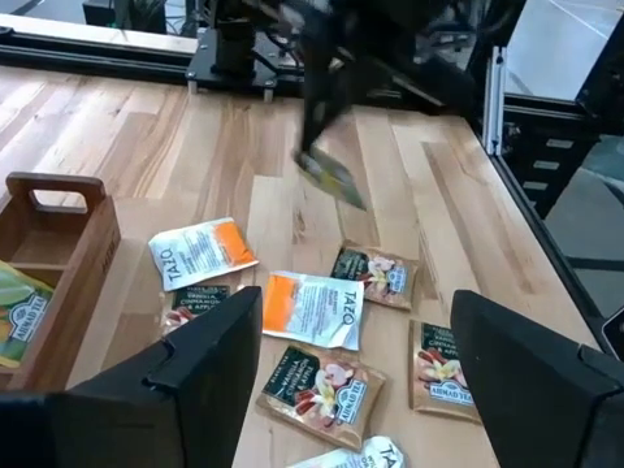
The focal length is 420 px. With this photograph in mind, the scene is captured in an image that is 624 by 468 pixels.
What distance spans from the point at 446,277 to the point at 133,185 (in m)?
0.33

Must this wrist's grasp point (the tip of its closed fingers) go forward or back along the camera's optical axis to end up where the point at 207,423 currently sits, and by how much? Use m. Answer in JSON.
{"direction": "back", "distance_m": 0.041}

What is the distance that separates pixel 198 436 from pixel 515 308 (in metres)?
0.38

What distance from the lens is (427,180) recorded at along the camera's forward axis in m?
0.51

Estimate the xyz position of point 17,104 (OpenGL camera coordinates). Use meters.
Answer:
(-0.358, 0.158, -0.523)

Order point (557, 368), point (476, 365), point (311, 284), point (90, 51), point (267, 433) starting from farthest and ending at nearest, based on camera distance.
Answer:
1. point (90, 51)
2. point (311, 284)
3. point (267, 433)
4. point (476, 365)
5. point (557, 368)

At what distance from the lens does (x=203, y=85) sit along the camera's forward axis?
597 millimetres

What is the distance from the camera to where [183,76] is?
0.61 meters

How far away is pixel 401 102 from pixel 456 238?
29.0cm

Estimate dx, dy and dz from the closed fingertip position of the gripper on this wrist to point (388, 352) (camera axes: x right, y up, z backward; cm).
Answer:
(4.6, -7.4, -22.0)

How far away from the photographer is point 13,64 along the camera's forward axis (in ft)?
1.94

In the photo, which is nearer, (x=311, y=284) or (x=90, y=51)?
(x=311, y=284)

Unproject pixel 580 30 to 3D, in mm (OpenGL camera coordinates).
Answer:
(1854, 1405, -2819)

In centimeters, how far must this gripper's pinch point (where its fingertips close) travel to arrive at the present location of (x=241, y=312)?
3.6

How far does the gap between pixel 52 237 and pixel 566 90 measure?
10.069 feet

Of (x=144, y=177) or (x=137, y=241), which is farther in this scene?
(x=144, y=177)

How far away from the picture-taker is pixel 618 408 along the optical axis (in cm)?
5.4

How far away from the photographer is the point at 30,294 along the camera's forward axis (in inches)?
11.04

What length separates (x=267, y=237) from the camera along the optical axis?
0.41 metres

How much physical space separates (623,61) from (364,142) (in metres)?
0.43

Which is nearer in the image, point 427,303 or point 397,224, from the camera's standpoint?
point 427,303

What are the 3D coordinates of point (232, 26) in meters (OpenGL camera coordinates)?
(-0.109, 0.283, -0.578)

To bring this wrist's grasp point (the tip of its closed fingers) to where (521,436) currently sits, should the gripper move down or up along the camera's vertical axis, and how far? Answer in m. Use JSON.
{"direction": "down", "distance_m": 0.017}

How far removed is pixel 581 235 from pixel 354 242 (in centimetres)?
184.6

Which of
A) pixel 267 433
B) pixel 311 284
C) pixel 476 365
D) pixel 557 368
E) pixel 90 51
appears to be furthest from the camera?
pixel 90 51

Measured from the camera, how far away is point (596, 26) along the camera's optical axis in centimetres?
284.3

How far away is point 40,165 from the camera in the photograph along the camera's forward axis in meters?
0.44
